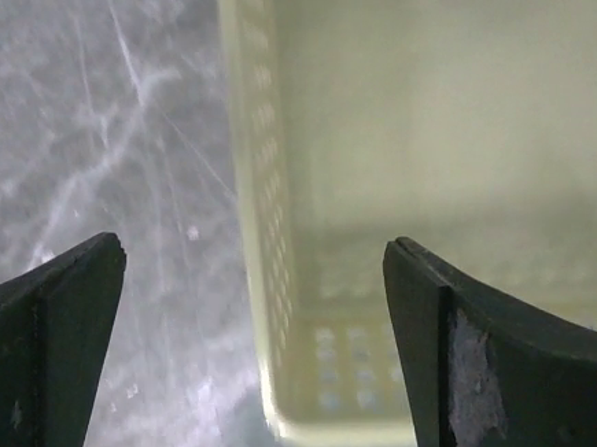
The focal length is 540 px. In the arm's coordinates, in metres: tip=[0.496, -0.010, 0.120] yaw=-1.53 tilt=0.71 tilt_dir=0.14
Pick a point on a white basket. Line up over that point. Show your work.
White basket: at (463, 39)
Spot straight below the gripper: (285, 177)
Offset right in the image ≈ 0.079 m
Offset up in the image ≈ 0.063 m
Image right, in the arm's axes = (cos(yaw), sin(yaw)) = (cos(-1.53), sin(-1.53)) = (0.041, -0.999)
Image up, in the arm's axes = (-sin(yaw), cos(yaw)) = (0.999, 0.041)
Move = offset right × image right + offset up × image up = 0.079 × (0.041, -0.999) + 0.063 × (0.999, 0.041) = (0.066, -0.076) m
Target = tip + move = (0.496, -0.010) + (0.066, -0.076) = (0.562, -0.086) m
Distance to move = √(0.066² + (-0.076)²) = 0.101 m
Lined up before the move (within 0.02 m)? 0.101 ≥ 0.02, so no
